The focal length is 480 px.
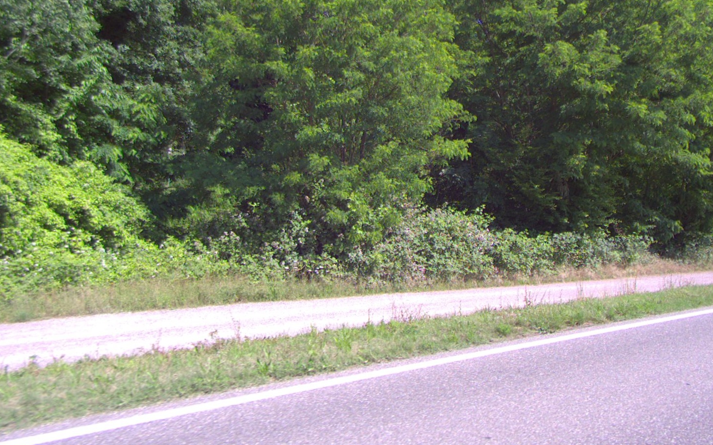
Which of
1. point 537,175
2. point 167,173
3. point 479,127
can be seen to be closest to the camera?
point 537,175

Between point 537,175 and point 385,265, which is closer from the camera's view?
point 385,265

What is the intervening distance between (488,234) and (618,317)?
325 inches

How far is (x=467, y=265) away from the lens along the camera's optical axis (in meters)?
12.9

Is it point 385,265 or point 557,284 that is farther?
point 557,284

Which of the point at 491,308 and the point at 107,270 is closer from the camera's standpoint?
the point at 491,308

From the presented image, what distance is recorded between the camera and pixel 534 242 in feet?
49.5

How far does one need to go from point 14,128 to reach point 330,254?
367 inches

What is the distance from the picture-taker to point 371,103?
478 inches

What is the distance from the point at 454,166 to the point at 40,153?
41.1 ft

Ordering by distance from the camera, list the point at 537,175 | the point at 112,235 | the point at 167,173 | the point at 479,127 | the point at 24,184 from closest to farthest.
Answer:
the point at 24,184 < the point at 112,235 < the point at 537,175 < the point at 167,173 < the point at 479,127

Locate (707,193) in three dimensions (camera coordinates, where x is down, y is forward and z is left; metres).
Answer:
(-1.15, 20.58, -14.48)

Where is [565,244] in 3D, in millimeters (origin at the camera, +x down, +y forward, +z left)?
(697, 16378, -6898)

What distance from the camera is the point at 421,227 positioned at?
1327 cm

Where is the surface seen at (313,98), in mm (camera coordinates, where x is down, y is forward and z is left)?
(-2913, 11668, 1050)

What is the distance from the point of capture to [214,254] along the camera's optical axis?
41.4ft

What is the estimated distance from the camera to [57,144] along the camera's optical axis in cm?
1315

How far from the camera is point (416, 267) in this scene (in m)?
12.8

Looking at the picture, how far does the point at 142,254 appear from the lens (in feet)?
39.9

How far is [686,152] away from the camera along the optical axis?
16224 millimetres

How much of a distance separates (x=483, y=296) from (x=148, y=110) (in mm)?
12043

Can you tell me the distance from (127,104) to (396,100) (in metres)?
9.01

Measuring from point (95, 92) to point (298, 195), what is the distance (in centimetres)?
626
